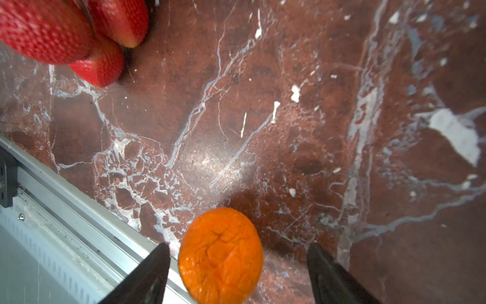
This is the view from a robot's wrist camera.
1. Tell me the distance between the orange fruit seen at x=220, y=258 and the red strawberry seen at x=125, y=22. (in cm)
14 cm.
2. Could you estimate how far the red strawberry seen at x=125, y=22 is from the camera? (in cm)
11 cm.
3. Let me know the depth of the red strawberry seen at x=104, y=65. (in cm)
12 cm.
